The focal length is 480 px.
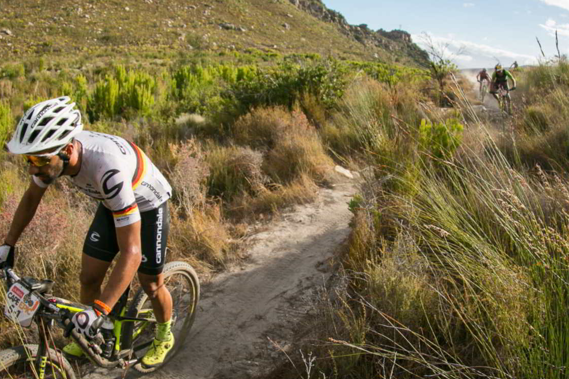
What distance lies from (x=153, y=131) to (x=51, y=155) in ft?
21.3

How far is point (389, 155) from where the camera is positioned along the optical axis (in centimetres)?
531

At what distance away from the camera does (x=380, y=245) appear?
4.34m

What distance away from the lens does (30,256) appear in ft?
14.8

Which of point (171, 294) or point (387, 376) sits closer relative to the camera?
point (387, 376)

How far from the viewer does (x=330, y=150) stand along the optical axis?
26.2 feet

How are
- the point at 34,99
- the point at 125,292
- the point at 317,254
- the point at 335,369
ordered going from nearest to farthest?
the point at 335,369
the point at 125,292
the point at 317,254
the point at 34,99

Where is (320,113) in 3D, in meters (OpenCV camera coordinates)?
(0.73, -1.53, 9.67)

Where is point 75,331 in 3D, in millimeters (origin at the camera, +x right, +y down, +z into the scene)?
(-1143, 783, 2661)

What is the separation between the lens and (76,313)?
245 cm

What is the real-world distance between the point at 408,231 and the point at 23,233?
3577 mm

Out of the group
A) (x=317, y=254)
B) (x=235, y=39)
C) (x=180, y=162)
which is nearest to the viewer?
(x=317, y=254)

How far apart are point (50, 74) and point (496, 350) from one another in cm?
1961

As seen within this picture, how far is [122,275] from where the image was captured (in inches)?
106

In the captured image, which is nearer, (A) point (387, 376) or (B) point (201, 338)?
(A) point (387, 376)

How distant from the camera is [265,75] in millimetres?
10669

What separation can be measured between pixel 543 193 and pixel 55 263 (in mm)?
4297

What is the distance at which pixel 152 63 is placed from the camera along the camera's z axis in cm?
2349

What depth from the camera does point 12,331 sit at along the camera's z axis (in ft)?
12.8

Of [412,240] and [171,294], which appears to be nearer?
[412,240]

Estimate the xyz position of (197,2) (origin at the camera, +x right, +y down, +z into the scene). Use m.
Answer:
(-9.07, -19.56, 50.55)

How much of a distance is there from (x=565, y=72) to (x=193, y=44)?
94.7ft

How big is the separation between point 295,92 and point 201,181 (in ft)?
13.2
